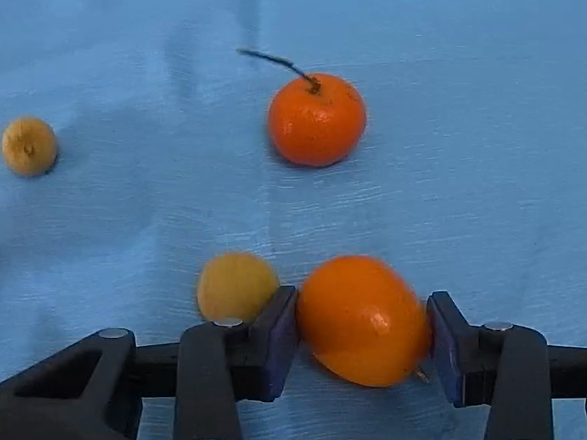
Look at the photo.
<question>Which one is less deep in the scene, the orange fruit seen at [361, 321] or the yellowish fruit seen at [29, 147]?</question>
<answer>orange fruit</answer>
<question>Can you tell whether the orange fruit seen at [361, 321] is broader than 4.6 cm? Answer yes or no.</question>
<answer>no</answer>
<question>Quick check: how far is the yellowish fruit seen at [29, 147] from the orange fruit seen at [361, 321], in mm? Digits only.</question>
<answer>163</answer>
